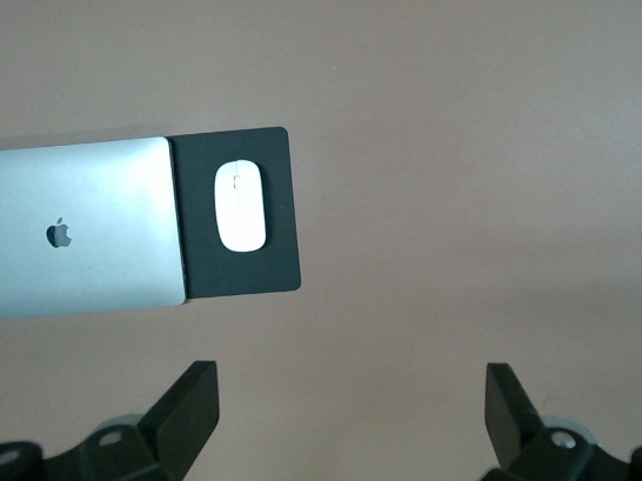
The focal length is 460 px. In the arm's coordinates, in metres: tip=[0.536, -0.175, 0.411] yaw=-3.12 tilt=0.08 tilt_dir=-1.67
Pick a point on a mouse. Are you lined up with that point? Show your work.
Mouse: at (239, 196)
Going straight down, the gripper lands at: (369, 259)
Error right in the image ~ -0.159 m
Error up in the image ~ 0.083 m
Image right, in the arm's axes = (cos(yaw), sin(yaw)) = (cos(-3.12), sin(-3.12)) = (-1.000, -0.022)
Image up, in the arm's axes = (-sin(yaw), cos(yaw)) = (0.022, -1.000)
Move = error right * image right + error up * image up = -0.159 * (-1.000, -0.022) + 0.083 * (0.022, -1.000) = (0.161, -0.080) m
Target = tip + move = (0.536, -0.175) + (0.161, -0.080) = (0.697, -0.255) m
Distance to move = sqrt(0.161**2 + (-0.080)**2) = 0.180 m
Lined up (within 0.02 m)? 0.180 >= 0.02, so no
